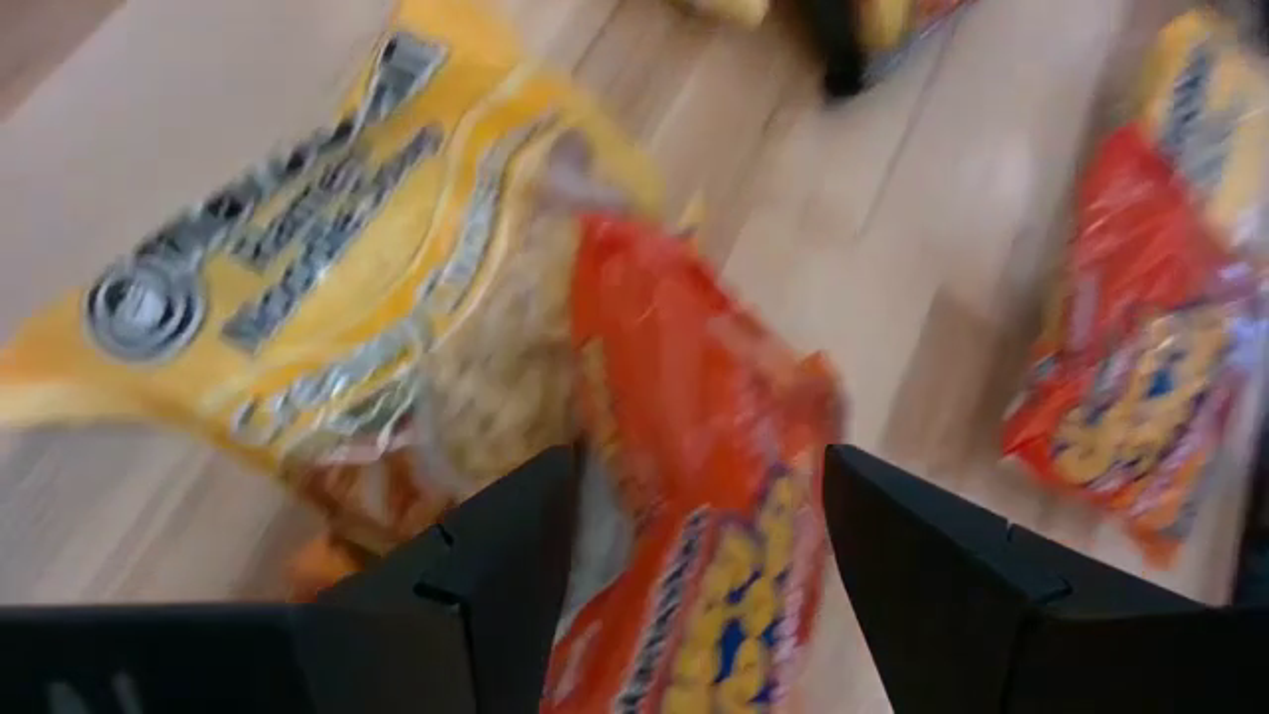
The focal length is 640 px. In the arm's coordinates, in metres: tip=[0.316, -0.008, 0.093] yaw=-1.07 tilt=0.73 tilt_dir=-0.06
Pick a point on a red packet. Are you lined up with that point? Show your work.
Red packet: at (692, 494)
Going straight down, the gripper lands at: (623, 487)
Error right in the image ≈ 0.015 m
Error up in the image ≈ -0.001 m
Image right, in the arm's axes = (cos(yaw), sin(yaw)) = (cos(-1.07), sin(-1.07)) = (0.480, -0.877)
Image up, in the arm's axes = (-sin(yaw), cos(yaw)) = (0.877, 0.480)
Move = error right · image right + error up · image up = 0.015 · (0.480, -0.877) + (-0.001) · (0.877, 0.480) = (0.006, -0.014) m
New position = tip + move = (0.316, -0.008) + (0.006, -0.014) = (0.322, -0.022) m
Length of the move = √(0.006² + (-0.014)²) = 0.015 m
Lined up (within 0.02 m)? 0.015 < 0.02, so yes
